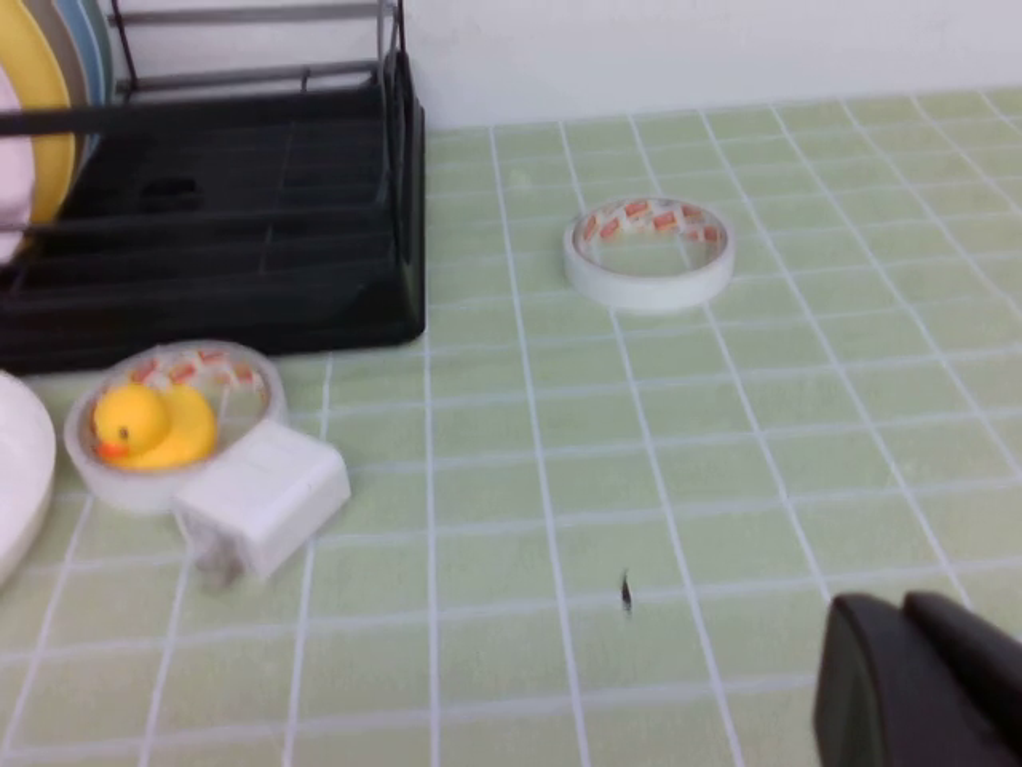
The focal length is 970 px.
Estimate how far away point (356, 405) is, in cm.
45.4
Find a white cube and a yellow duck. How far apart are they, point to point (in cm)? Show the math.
White cube: pixel (278, 483), depth: about 37.8 cm
Yellow duck: pixel (150, 430), depth: about 40.1 cm
Difference across the image: about 6.1 cm
Depth difference = 40.1 - 37.8 = 2.3 cm
Total distance = sqrt(difference across the image^2 + depth difference^2) = sqrt(6.1^2 + 2.3^2) = 6.5 cm
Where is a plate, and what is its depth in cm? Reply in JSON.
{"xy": [29, 64], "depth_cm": 45.3}
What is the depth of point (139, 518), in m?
0.404
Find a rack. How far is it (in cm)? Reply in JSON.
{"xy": [257, 219], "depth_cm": 47.8}
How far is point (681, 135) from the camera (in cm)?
64.2
